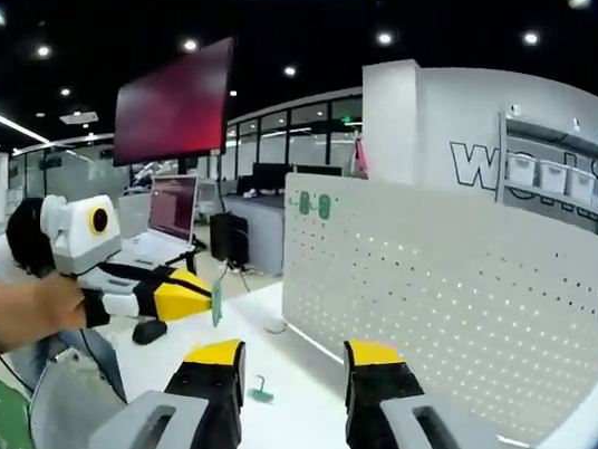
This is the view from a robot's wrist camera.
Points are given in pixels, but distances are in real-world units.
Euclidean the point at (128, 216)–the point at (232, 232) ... 7.3 ft
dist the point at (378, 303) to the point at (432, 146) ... 8.4 ft
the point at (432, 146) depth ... 7.4 ft
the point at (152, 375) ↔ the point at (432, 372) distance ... 1.7 ft
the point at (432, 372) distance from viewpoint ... 0.9 ft
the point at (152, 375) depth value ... 1.1 ft
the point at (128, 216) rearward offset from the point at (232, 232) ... 2.1 ft
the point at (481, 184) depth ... 6.3 ft
